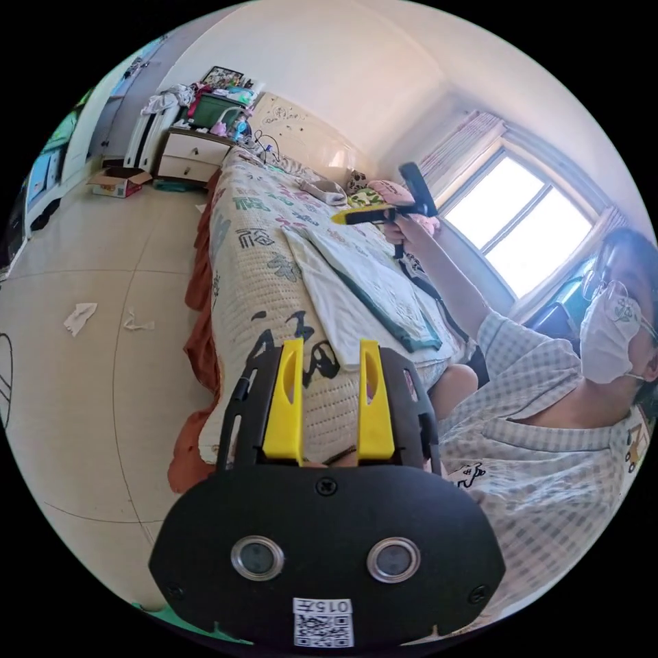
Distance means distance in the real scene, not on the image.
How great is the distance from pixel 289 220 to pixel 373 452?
1.731ft

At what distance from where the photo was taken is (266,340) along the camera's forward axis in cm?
20.0

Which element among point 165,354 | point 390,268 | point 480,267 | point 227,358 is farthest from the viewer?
point 480,267

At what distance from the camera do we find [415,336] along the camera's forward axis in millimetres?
433

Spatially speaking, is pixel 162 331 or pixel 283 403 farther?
pixel 162 331

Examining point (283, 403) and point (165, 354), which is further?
point (165, 354)

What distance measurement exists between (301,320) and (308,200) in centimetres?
76.5

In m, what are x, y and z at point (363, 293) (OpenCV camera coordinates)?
(0.057, -0.078, 0.341)

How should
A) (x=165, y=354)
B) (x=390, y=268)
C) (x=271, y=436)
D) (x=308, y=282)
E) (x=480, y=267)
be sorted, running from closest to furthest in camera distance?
(x=271, y=436) < (x=308, y=282) < (x=165, y=354) < (x=390, y=268) < (x=480, y=267)

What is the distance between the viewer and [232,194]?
0.413 meters

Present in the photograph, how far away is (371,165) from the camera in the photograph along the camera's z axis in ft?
5.920

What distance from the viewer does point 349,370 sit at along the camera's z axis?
20.9 cm

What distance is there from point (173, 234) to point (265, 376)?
3.941 ft

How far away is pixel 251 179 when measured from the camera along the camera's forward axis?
562 millimetres

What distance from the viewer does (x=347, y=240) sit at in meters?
0.589

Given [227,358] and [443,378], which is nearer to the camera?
[227,358]

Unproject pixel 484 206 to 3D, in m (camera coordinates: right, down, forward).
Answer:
(1.735, -1.468, 1.462)

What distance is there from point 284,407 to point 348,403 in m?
0.128

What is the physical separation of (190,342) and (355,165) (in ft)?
8.366

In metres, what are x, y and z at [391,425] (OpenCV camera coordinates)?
(0.023, 0.035, 0.069)

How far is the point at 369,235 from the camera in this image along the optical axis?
0.950 meters

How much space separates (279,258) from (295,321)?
0.135 metres

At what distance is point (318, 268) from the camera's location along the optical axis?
1.043 feet
